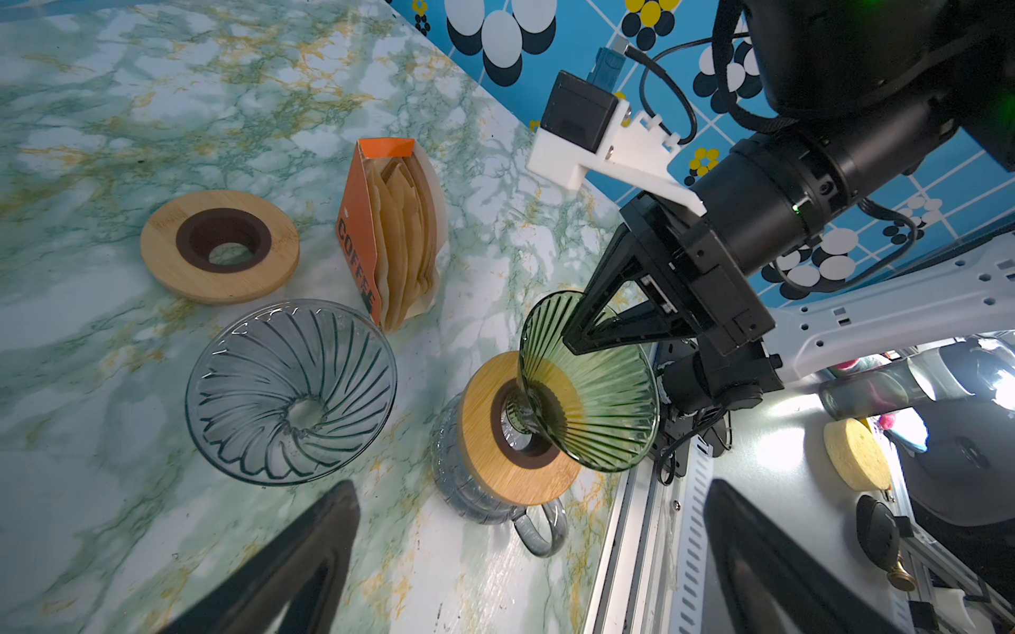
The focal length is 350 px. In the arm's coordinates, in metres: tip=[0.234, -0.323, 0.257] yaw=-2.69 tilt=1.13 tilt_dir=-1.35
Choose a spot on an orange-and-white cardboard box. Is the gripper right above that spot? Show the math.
Orange-and-white cardboard box: pixel (393, 216)
Spot straight below the gripper: (384, 538)
Offset right in the image ≈ -0.053 m (as if seen from straight overhead; perspective puts the point's pixel right of the landing spot)
Offset up in the image ≈ 0.207 m
Image right, in the arm's axes = (cos(yaw), sin(yaw)) = (cos(-2.69), sin(-2.69)) = (-0.900, -0.436)
Image up, in the arm's axes = (-sin(yaw), cos(yaw)) = (0.436, -0.900)
Move = offset right × image right + offset up × image up = -0.053 × (-0.900, -0.436) + 0.207 × (0.436, -0.900) = (0.138, -0.163) m
Goal = tip + move = (0.234, -0.323) + (0.138, -0.163) = (0.372, -0.486) m
Length of the move = √(0.138² + (-0.163)²) = 0.214 m
Lined up (within 0.02 m)? 0.214 ≥ 0.02, so no
